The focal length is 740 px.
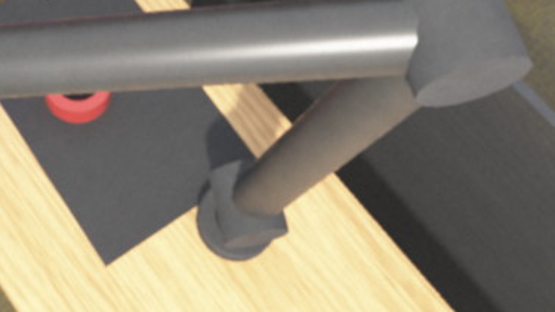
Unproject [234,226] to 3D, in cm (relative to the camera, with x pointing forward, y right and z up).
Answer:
(108.4, -6.3, -10.0)

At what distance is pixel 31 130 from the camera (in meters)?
1.20

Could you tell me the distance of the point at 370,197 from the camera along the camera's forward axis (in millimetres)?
1787

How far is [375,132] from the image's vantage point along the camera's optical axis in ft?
2.63

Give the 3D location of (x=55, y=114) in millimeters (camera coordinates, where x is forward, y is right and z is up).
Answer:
(1220, -373, 67)

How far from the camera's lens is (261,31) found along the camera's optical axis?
2.168ft

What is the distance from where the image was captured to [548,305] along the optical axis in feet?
4.97

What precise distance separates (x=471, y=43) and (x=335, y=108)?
0.20m

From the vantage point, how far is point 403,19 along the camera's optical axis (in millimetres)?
653

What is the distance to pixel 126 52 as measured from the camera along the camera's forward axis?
0.67 m

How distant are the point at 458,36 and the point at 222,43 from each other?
0.644ft

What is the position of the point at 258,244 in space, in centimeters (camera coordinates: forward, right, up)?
(116.7, -3.1, -13.4)

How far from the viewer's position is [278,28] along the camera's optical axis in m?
0.66

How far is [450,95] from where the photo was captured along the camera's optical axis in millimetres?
690
